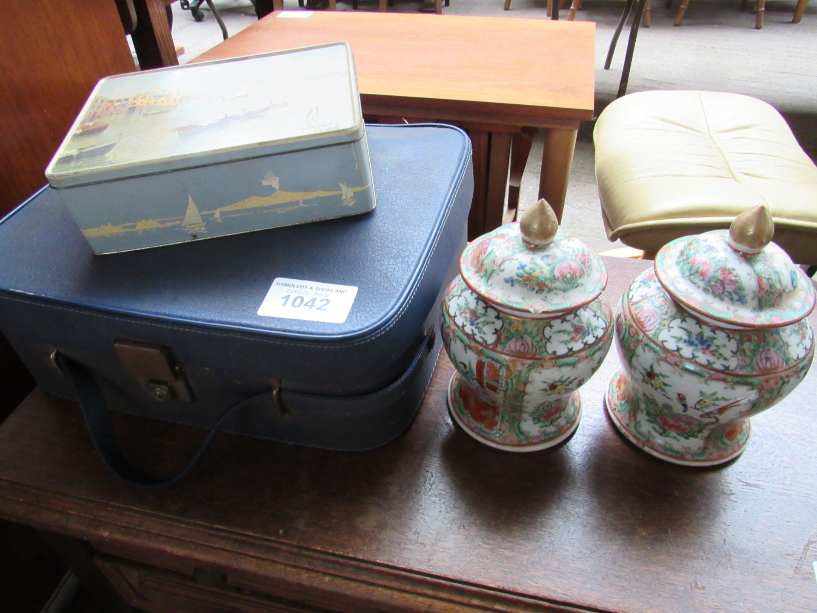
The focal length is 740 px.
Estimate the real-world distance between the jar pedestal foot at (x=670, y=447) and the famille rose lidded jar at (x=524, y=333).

15.8 centimeters

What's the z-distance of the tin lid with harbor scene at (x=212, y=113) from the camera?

55.8 centimeters

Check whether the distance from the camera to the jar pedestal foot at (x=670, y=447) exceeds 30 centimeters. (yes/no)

yes

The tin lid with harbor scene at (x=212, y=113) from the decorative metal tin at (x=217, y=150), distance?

6.2 centimeters

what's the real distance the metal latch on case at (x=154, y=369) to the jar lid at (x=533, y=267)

27.8 centimeters

